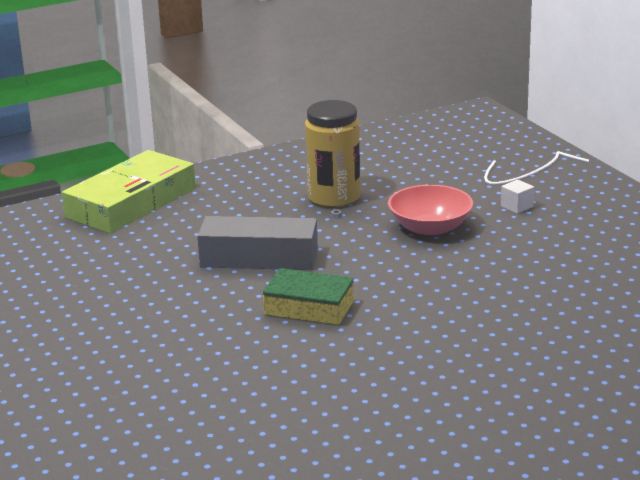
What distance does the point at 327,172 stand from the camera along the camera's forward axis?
197.3 cm

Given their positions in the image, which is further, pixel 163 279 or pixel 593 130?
pixel 593 130

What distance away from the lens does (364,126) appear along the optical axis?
88.97 inches

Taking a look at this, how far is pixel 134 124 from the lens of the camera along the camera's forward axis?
3.387m

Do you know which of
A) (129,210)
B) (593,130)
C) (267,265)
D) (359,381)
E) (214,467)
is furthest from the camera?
(593,130)

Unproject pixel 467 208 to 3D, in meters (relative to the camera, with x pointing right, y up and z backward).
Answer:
(0.197, 0.042, -1.928)

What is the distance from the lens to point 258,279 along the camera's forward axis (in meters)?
1.824

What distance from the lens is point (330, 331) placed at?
170.4cm

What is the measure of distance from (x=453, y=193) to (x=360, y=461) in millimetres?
585

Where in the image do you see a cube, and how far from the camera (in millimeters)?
[517,196], 1957 millimeters

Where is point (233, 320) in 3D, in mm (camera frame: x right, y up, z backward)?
(-104, -96, -1734)

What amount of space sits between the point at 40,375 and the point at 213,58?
128.86 inches

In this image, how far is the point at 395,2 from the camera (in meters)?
5.300

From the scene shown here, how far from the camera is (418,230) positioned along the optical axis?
1.897 m

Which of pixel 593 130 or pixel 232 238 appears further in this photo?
pixel 593 130

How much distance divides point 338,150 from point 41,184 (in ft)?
5.162

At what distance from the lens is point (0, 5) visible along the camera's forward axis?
370.9 centimetres

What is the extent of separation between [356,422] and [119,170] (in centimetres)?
66.5
